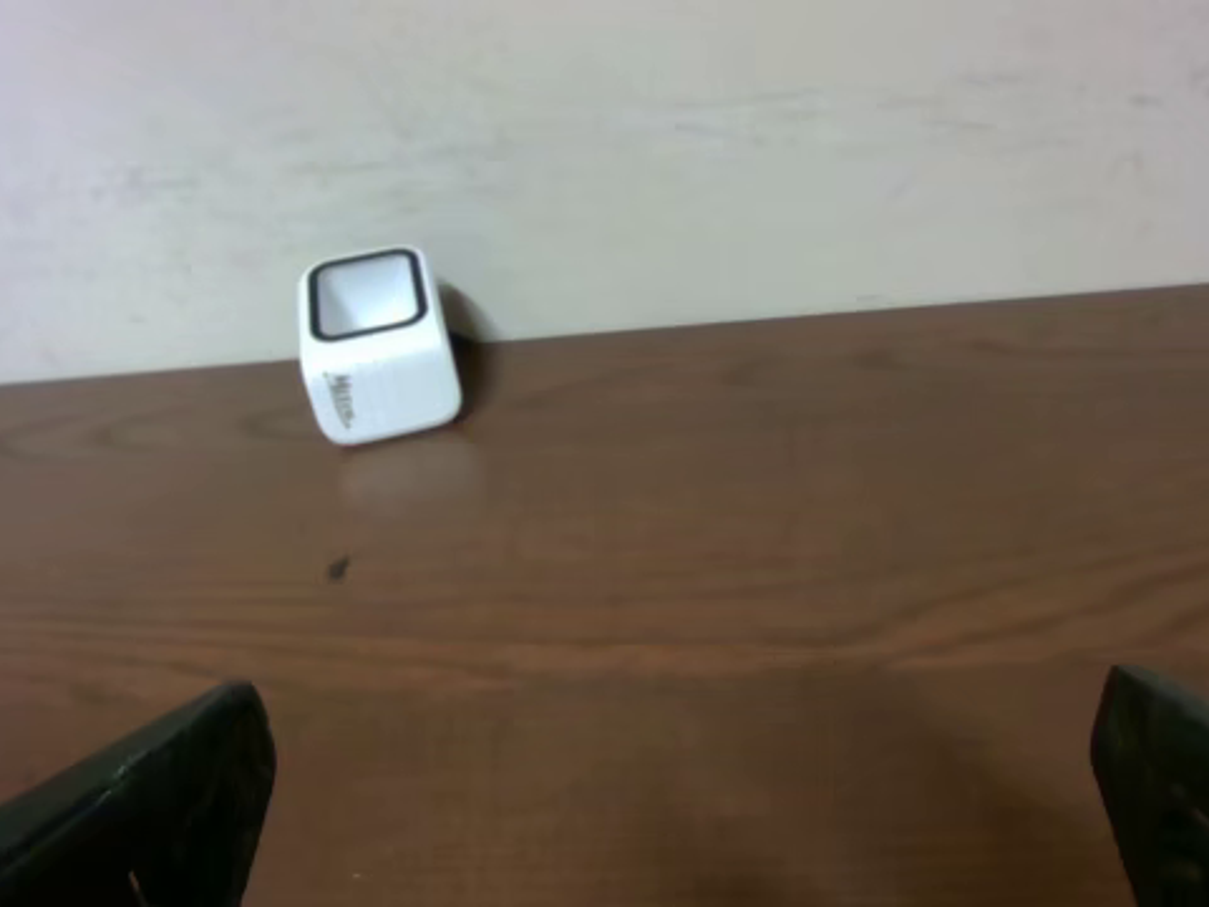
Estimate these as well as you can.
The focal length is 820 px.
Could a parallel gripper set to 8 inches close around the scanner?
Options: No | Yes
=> Yes
